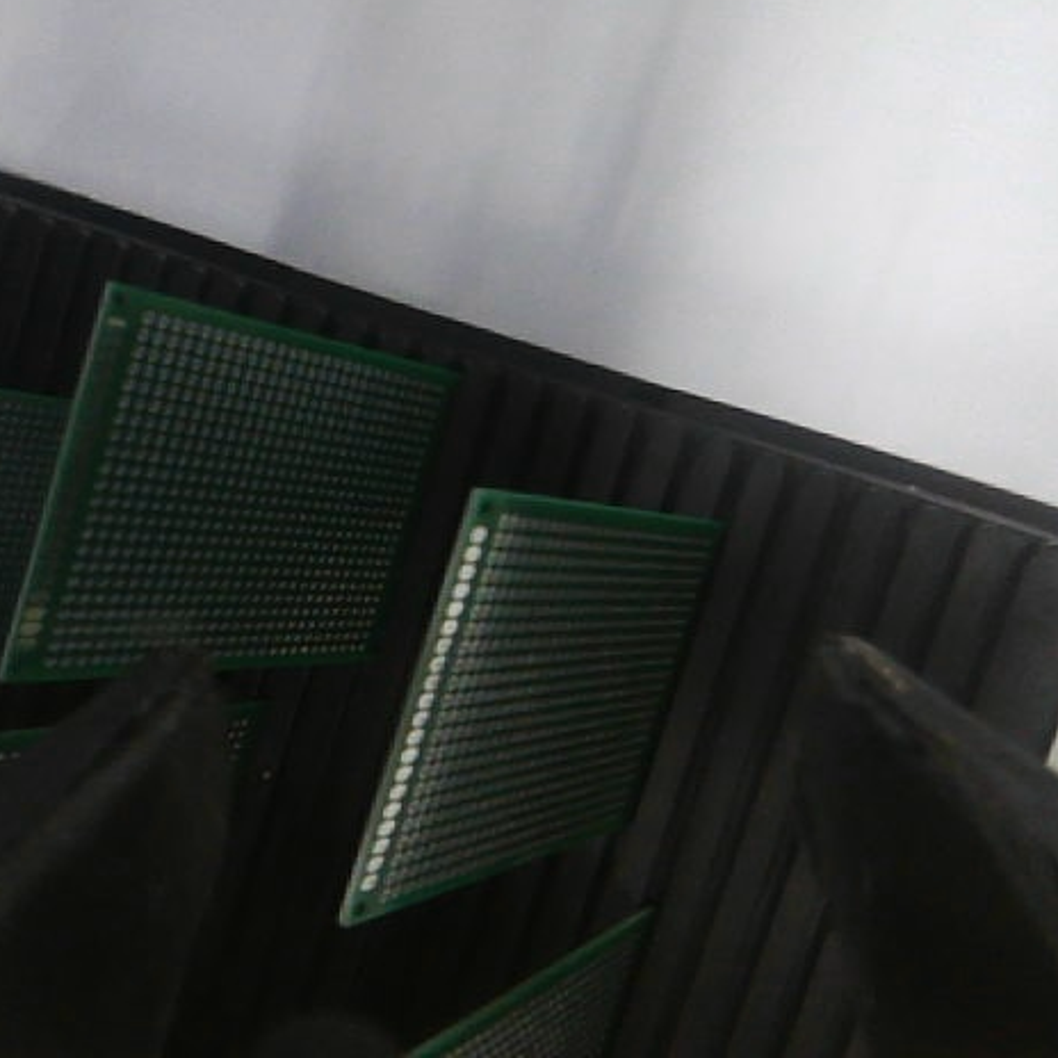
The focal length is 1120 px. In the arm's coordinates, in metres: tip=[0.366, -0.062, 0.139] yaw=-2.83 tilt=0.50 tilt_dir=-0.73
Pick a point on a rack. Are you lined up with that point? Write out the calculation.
Rack: pixel (858, 559)
Going straight down, the gripper lands at: (590, 700)
Offset right in the picture ≈ 0.042 m
Offset up in the picture ≈ 0.023 m
Picture right, in the arm's axes = (cos(yaw), sin(yaw)) = (cos(-2.83), sin(-2.83)) = (-0.952, -0.307)
Picture up, in the arm's axes = (-sin(yaw), cos(yaw)) = (0.307, -0.952)
Move = offset right × picture right + offset up × picture up = 0.042 × (-0.952, -0.307) + 0.023 × (0.307, -0.952) = (-0.033, -0.035) m
Goal = tip + move = (0.366, -0.062) + (-0.033, -0.035) = (0.333, -0.097) m
Distance to move = √((-0.033)² + (-0.035)²) = 0.048 m
Lined up (within 0.02 m)? 0.048 ≥ 0.02, so no
